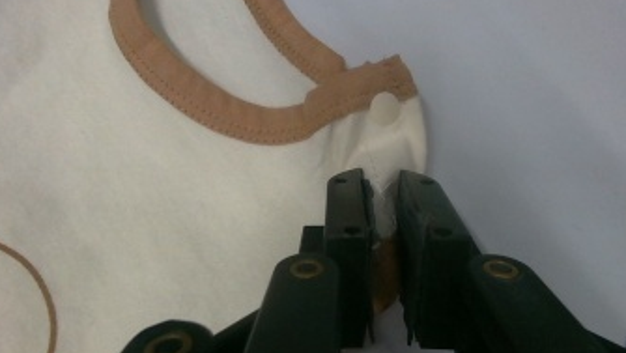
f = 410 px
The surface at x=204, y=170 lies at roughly 116mm from the camera.
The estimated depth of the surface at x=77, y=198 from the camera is 115mm.
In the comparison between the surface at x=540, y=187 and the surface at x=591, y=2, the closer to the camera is the surface at x=540, y=187.
